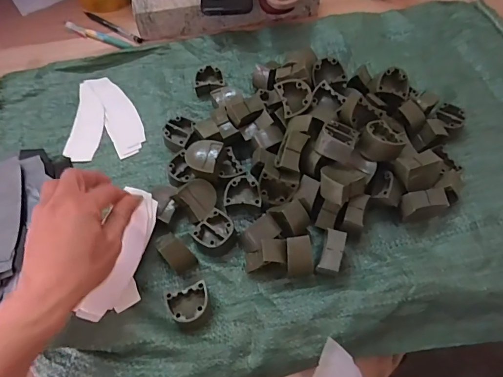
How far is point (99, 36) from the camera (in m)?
0.60
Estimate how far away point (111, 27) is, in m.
0.61
